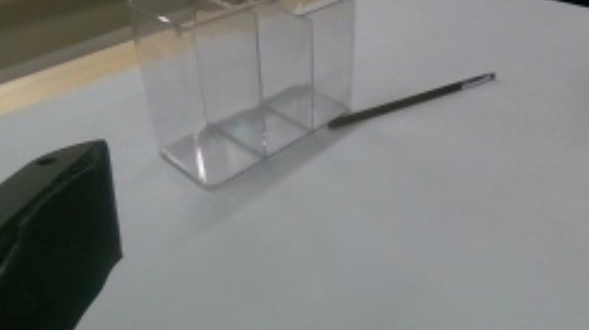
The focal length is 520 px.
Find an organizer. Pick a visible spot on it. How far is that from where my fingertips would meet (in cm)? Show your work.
Where the fingertips would meet: pixel (356, 154), depth ≈ 11.2 cm
Organizer: pixel (243, 34), depth ≈ 26.8 cm
Ahead = object depth − fingertip depth = 26.8 − 11.2 = 15.6 cm
Right of the fingertips ≈ -4.4 cm
Down from the fingertips ≈ -5.3 cm
Total distance = √(ahead² + right² + down²) = √(15.6² + (-4.4)² + (-5.3)²) = 17.1 cm
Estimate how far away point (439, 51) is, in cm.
44.9
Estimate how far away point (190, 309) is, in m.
0.229
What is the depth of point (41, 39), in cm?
140.2
